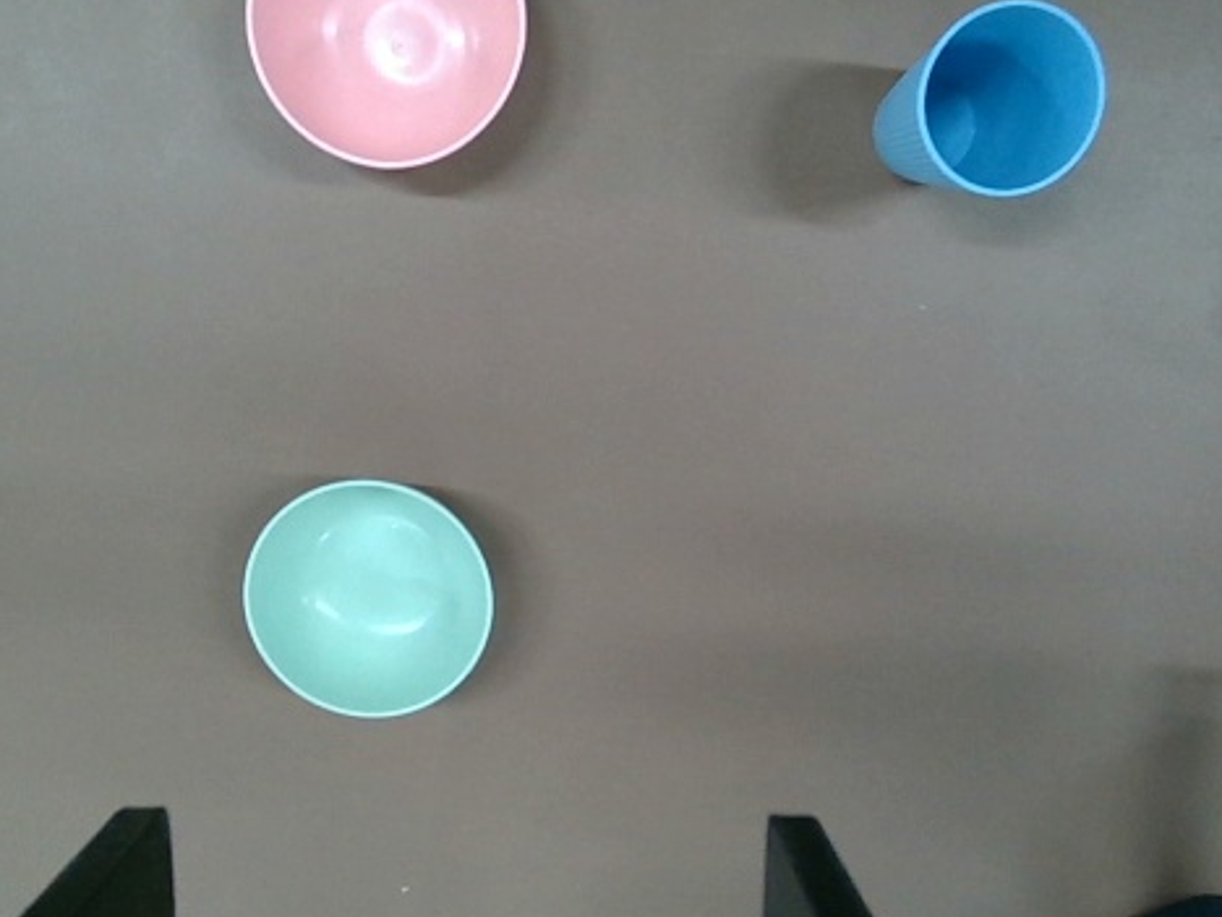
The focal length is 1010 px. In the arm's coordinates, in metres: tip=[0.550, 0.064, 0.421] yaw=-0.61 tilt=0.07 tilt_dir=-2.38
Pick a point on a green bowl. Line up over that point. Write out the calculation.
Green bowl: pixel (366, 583)
Going straight down, the gripper lands at: (527, 439)
Error right in the picture: about -0.095 m
Error up in the picture: about -0.084 m
Picture right, in the arm's axes = (cos(yaw), sin(yaw)) = (cos(-0.61), sin(-0.61)) = (0.820, -0.573)
Picture up, in the arm's axes = (-sin(yaw), cos(yaw)) = (0.573, 0.820)
Move = error right * picture right + error up * picture up = -0.095 * (0.820, -0.573) + (-0.084) * (0.573, 0.820) = (-0.126, -0.014) m
Target = tip + move = (0.550, 0.064) + (-0.126, -0.014) = (0.424, 0.050) m
Length of the move = sqrt((-0.126)^2 + (-0.014)^2) = 0.127 m
Lined up to begin with (within 0.02 m)? 0.127 >= 0.02, so no
